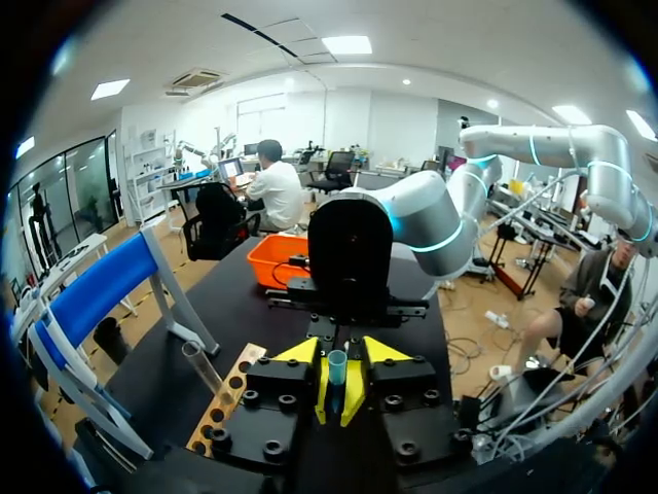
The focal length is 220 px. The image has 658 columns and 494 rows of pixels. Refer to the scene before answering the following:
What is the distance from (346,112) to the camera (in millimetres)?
4225

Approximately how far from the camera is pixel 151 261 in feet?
0.838

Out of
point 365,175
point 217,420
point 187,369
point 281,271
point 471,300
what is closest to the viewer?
point 217,420

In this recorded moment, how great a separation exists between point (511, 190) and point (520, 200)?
0.383m

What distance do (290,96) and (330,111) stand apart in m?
1.154

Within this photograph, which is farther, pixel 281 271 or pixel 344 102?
pixel 344 102

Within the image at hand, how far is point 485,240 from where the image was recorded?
2917 mm

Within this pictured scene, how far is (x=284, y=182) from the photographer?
169.5 centimetres

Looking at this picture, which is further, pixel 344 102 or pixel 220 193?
pixel 344 102

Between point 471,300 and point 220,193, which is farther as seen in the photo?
point 471,300

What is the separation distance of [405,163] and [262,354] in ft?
13.107

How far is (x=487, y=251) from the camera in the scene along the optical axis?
2.573 m

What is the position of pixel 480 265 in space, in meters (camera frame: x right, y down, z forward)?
(1.521, 0.079, 2.012)

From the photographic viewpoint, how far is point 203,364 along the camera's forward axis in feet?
0.550

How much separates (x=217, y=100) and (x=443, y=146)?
18.574ft

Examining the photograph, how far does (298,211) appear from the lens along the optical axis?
1872 millimetres

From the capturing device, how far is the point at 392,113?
13.281ft

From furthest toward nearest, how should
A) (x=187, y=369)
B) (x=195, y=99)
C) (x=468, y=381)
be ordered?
(x=195, y=99)
(x=468, y=381)
(x=187, y=369)

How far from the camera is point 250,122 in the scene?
4.726m

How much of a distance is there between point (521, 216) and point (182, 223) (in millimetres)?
4755

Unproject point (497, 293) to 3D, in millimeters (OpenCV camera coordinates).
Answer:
(1578, 362, 1762)

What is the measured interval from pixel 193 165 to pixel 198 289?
438.8 centimetres

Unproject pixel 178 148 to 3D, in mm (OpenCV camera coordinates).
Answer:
(-1915, -1294, 1821)
